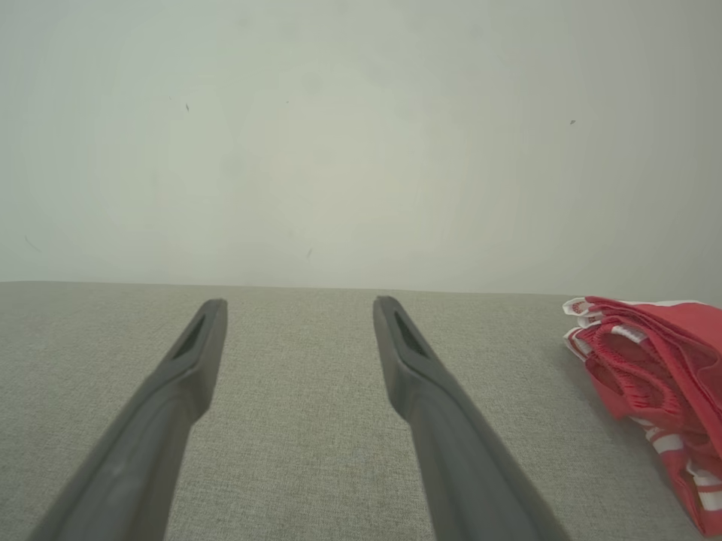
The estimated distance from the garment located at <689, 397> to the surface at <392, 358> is 9.0 inches.
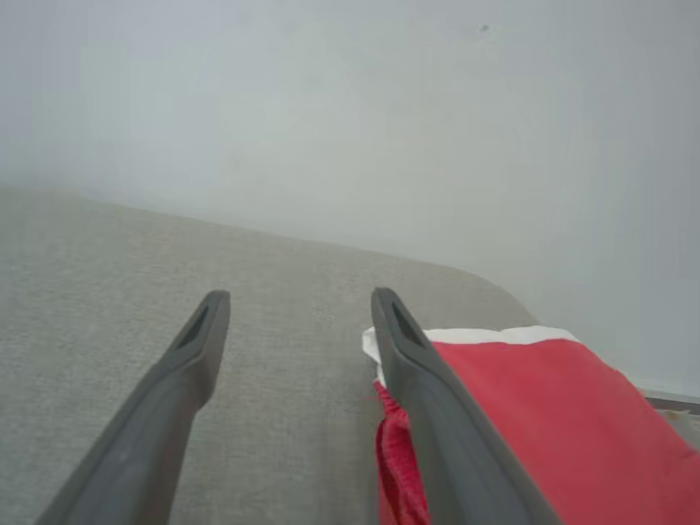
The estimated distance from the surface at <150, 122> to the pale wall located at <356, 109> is 9.5 inches.
